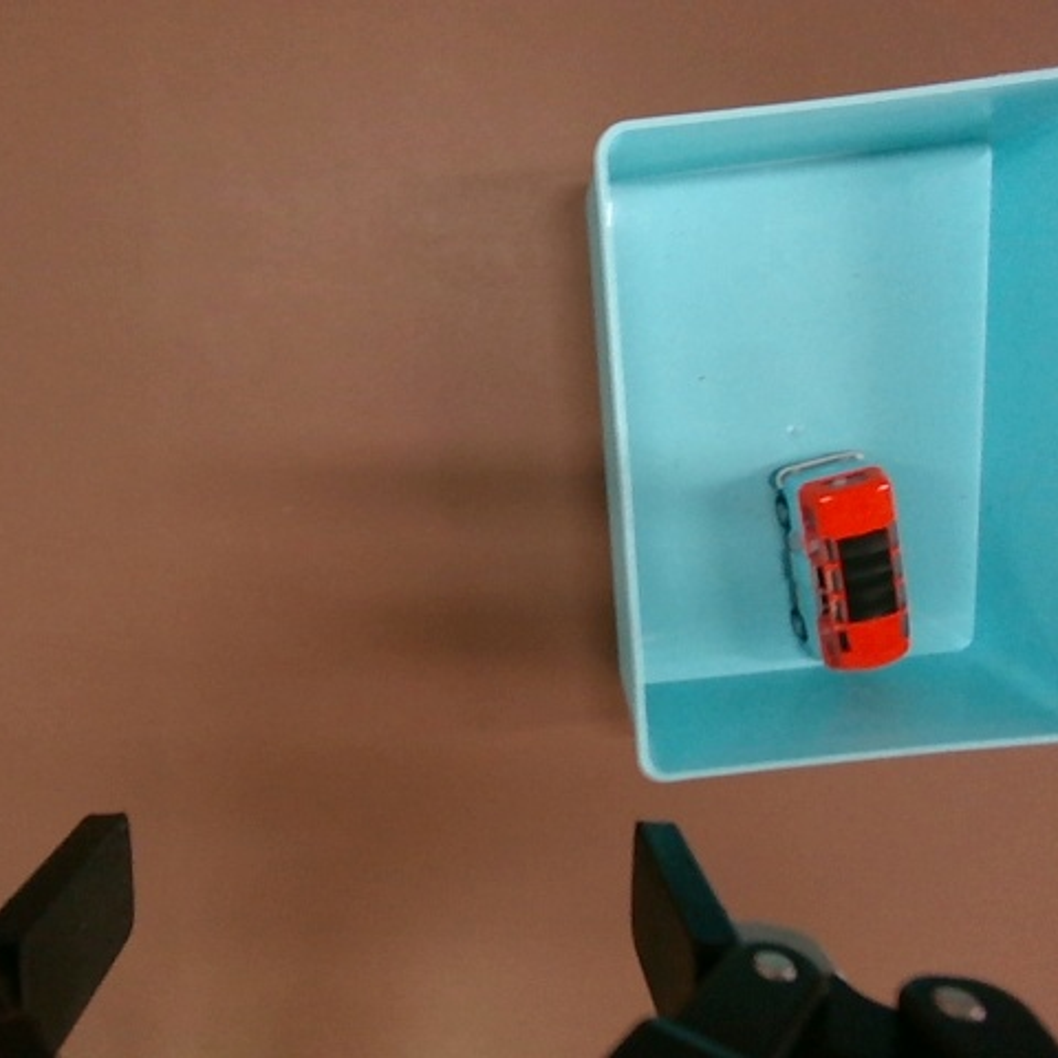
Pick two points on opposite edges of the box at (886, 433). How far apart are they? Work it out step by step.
Real size ≈ 31.6 cm
Endpoints: (863, 95), (908, 755)
Apparent size = √((908 - 863)² + (755 - 95)²) = 662 px
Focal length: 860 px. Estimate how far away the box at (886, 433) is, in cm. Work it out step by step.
Distance = focal length · real size / apparent size = 860 · 31.6 / 662 = 41.1 cm
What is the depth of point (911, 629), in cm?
52.2
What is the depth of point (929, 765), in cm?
54.9
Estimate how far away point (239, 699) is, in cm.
54.2
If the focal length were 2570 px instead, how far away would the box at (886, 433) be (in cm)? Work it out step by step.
Distance = focal length · real size / apparent size = 2570 · 31.6 / 662 = 122.7 cm
